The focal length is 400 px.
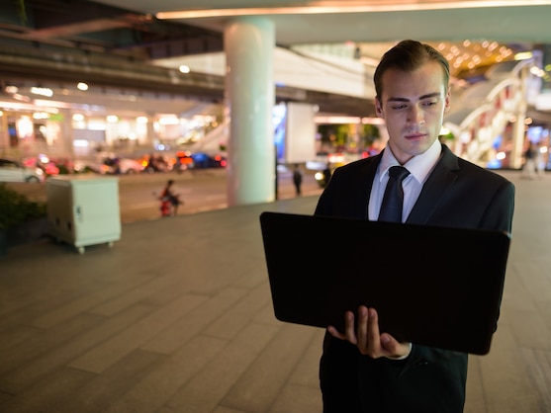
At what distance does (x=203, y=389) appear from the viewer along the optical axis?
268cm

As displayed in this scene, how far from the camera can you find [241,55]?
10104 millimetres

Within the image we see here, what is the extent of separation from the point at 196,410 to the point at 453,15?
960 cm

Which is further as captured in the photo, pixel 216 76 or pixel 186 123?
pixel 186 123

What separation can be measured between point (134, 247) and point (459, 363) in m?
5.74

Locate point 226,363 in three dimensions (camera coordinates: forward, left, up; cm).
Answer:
(301, 37, -117)

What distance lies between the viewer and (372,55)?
2569cm

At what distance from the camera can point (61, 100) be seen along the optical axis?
26.4 m

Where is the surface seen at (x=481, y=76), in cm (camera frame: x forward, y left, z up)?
(3473, -1805, 1141)

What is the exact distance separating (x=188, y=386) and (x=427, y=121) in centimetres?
235

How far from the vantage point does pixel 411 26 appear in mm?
9931

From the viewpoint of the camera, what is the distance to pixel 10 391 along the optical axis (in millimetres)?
2697

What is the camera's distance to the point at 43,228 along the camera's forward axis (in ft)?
22.0

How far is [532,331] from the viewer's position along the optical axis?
11.3 feet

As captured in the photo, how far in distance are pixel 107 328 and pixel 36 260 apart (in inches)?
108

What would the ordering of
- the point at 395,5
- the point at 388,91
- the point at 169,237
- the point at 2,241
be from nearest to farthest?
1. the point at 388,91
2. the point at 2,241
3. the point at 169,237
4. the point at 395,5

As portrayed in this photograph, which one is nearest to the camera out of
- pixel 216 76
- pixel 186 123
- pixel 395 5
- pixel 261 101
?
pixel 395 5

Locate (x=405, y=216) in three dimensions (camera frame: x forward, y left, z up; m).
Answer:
(1.29, -0.42, -0.03)

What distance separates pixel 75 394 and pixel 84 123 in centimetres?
3963

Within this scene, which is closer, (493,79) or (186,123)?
(493,79)

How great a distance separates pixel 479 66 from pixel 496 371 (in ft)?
130

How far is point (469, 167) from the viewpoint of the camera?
127 cm

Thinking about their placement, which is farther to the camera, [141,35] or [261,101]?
[141,35]
